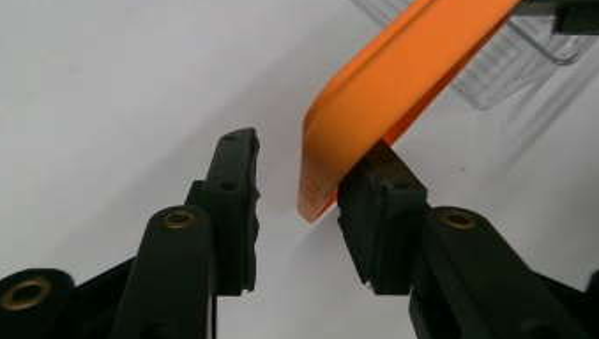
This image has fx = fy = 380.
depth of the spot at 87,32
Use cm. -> I'd estimate 26.3 centimetres.
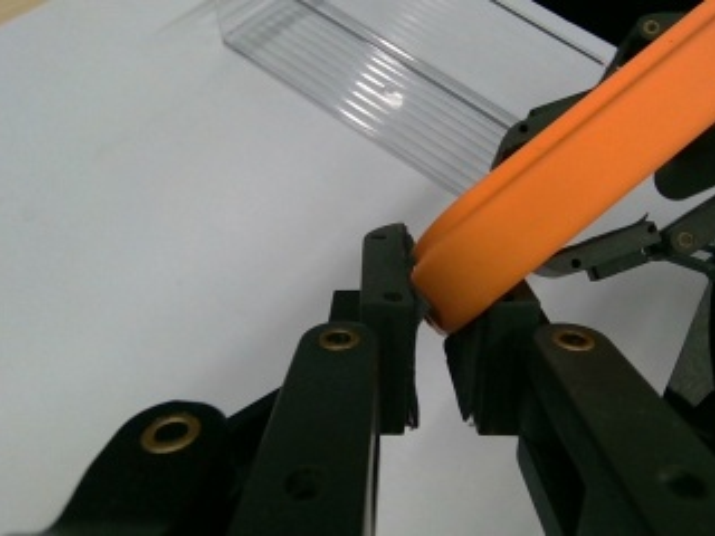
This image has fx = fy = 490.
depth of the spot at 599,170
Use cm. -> I'd estimate 8.1 centimetres.
